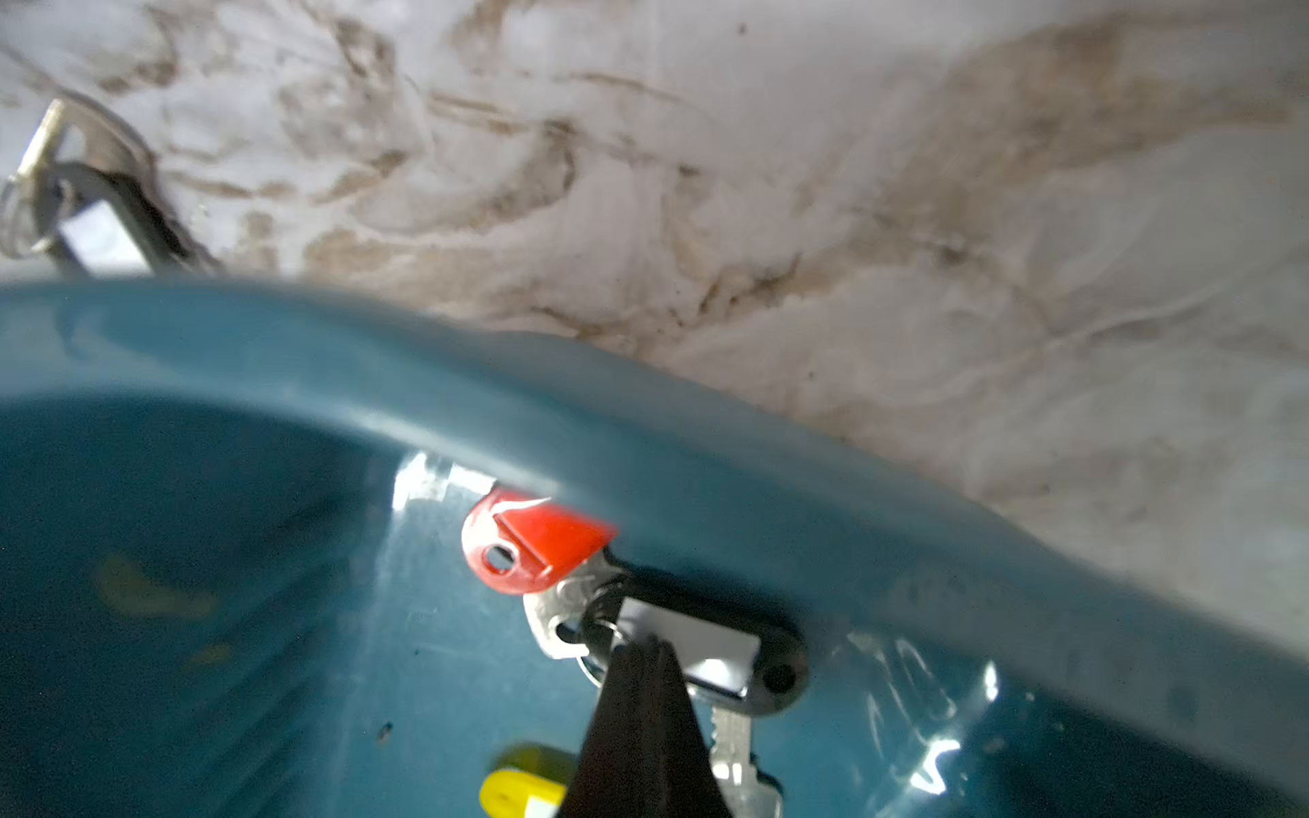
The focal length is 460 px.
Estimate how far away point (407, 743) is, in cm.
11.3
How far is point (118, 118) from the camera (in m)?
0.084
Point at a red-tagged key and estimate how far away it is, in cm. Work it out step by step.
Location: (529, 540)
Opposite edges: (465, 519), (574, 568)
Apparent size = √((574 − 465)² + (568 − 519)²) = 120 px
Physical size ≈ 2.4 cm
Distance from the camera = focal length × physical size ÷ apparent size = 460 × 2.4 ÷ 120 = 9.2 cm
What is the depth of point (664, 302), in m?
0.084
